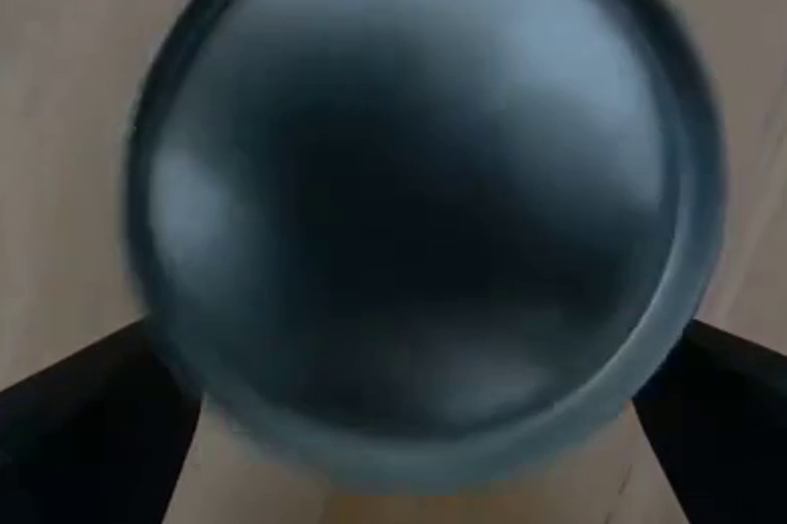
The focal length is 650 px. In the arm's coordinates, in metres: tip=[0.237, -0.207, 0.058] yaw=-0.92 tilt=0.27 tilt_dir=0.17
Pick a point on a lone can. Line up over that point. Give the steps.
Lone can: pixel (420, 205)
Where the gripper would land: (425, 334)
Error right in the picture ≈ -0.008 m
Error up in the picture ≈ 0.025 m
Picture right, in the arm's axes = (cos(yaw), sin(yaw)) = (cos(-0.92), sin(-0.92)) = (0.606, -0.796)
Picture up, in the arm's axes = (-sin(yaw), cos(yaw)) = (0.796, 0.606)
Move = error right × picture right + error up × picture up = -0.008 × (0.606, -0.796) + 0.025 × (0.796, 0.606) = (0.015, 0.022) m
New position = tip + move = (0.237, -0.207) + (0.015, 0.022) = (0.252, -0.185) m
Length of the move = √(0.015² + 0.022²) = 0.027 m
Lined up already (within 0.02 m)? 0.027 ≥ 0.02, so no
